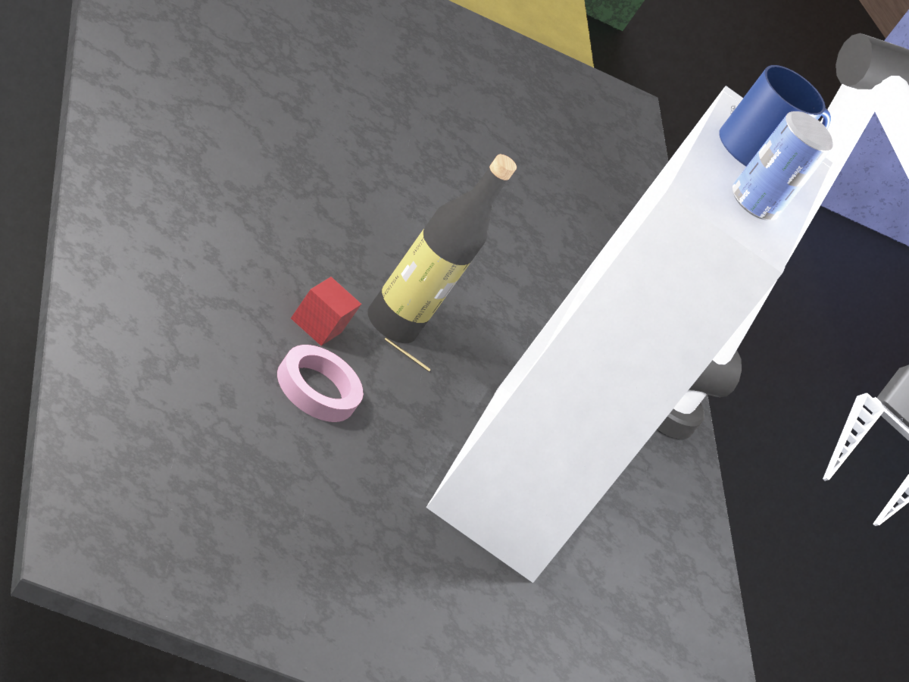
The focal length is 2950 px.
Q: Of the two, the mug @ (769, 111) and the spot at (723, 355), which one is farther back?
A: spot at (723, 355)
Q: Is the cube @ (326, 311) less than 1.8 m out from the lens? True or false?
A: False
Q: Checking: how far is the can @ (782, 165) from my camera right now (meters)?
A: 3.43
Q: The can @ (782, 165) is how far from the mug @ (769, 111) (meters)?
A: 0.11
